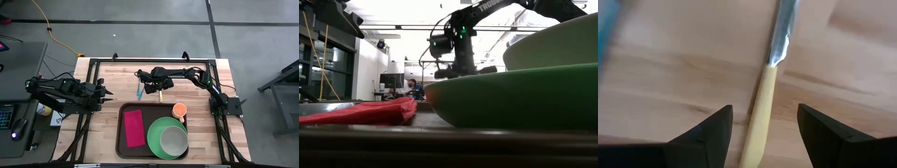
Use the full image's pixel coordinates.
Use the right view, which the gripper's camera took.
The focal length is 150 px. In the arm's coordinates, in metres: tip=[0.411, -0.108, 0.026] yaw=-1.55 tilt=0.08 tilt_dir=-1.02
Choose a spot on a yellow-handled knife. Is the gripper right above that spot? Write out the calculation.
Yellow-handled knife: at (759, 116)
Where the gripper would land: (760, 97)
Gap right in the picture ≈ -0.001 m
Gap up in the picture ≈ -0.019 m
Picture right, in the arm's axes = (cos(yaw), sin(yaw)) = (cos(-1.55), sin(-1.55)) = (0.021, -1.000)
Picture up, in the arm's axes = (-sin(yaw), cos(yaw)) = (1.000, 0.021)
Move = gap right · picture right + gap up · picture up = -0.001 · (0.021, -1.000) + (-0.019) · (1.000, 0.021) = (-0.019, 0.001) m
New position = tip + move = (0.411, -0.108) + (-0.019, 0.001) = (0.392, -0.107) m
Distance to move = √((-0.019)² + 0.001²) = 0.019 m
Lined up (within 0.02 m)? 0.019 < 0.02, so yes
